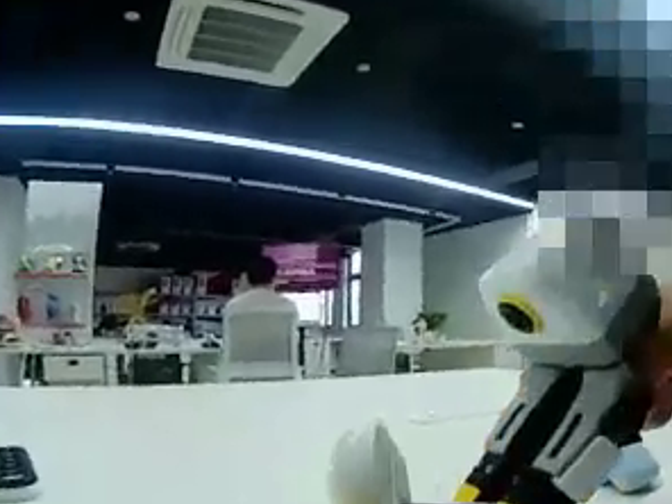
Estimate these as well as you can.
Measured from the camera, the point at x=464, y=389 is 93.5cm away.
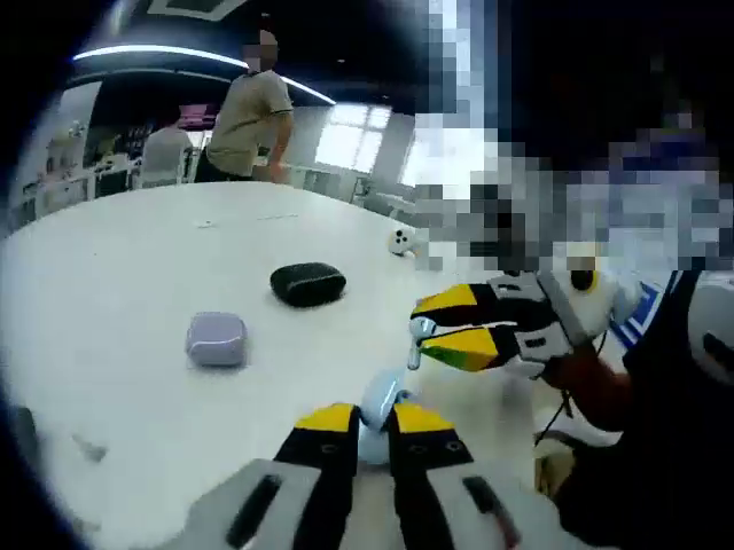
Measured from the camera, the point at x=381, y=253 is 50.2cm away.
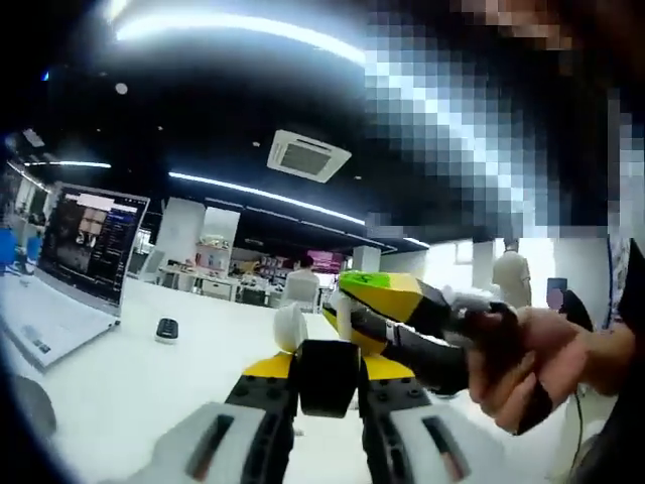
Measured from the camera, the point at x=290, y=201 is 407.0cm away.
